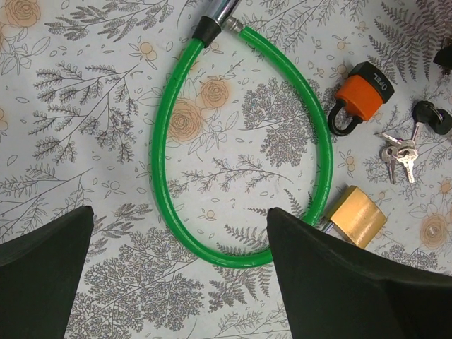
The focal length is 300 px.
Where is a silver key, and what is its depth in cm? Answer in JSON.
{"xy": [406, 155], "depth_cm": 33.0}
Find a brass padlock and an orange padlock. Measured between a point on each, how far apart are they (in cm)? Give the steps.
Brass padlock: at (356, 217), depth: about 31.0 cm
Orange padlock: at (366, 91), depth: about 29.6 cm
Difference in the image plane: about 12.6 cm
Depth difference = 31.0 - 29.6 = 1.4 cm
Straight-line distance = sqrt(difference in the image plane^2 + depth difference^2) = sqrt(12.6^2 + 1.4^2) = 12.7 cm
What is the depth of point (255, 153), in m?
0.299
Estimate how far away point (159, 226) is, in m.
0.284
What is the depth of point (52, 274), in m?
0.103
